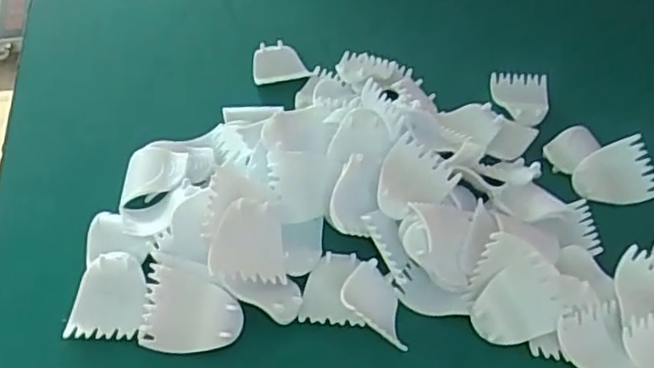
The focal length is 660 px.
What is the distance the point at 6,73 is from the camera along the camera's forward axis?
1.458m

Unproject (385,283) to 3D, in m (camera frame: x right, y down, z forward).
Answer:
(0.031, 0.053, 0.349)

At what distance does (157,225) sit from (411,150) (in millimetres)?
146

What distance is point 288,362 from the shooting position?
327 mm

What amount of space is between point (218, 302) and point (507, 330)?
0.148 m

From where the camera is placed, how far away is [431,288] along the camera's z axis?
353mm

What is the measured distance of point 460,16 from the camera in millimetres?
922

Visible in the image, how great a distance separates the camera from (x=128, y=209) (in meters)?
0.378

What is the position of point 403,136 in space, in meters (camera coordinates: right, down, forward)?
(0.044, -0.027, 0.376)

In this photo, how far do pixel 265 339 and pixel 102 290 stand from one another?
87 mm

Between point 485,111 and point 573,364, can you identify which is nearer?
point 573,364

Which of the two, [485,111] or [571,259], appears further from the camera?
[485,111]

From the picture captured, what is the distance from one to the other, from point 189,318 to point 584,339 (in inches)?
7.86

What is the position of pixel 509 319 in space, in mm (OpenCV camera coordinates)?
(94, 70, 339)

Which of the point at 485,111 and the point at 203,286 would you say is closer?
the point at 203,286

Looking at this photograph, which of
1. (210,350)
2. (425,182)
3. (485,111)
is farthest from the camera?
(485,111)

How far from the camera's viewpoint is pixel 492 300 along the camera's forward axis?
1.117ft

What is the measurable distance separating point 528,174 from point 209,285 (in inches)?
8.18

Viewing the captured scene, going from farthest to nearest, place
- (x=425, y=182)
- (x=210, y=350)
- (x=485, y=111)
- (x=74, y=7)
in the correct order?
1. (x=74, y=7)
2. (x=485, y=111)
3. (x=425, y=182)
4. (x=210, y=350)

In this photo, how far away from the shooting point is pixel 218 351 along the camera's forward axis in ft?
1.064

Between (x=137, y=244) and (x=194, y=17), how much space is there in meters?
0.527

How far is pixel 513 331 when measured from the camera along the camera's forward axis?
338 mm

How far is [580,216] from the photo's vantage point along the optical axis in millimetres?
393
